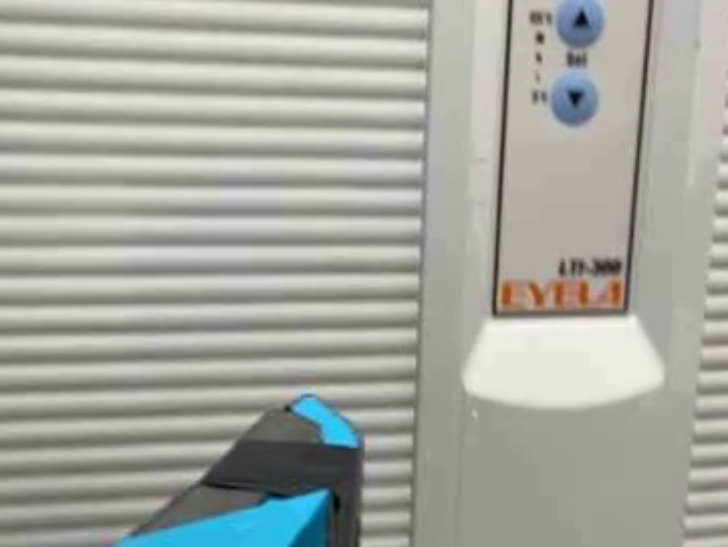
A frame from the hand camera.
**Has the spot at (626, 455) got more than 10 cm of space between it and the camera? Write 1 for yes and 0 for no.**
1

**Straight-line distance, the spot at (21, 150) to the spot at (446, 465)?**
13.7 cm

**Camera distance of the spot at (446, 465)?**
24.9 cm

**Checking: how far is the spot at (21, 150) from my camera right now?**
21.6 cm

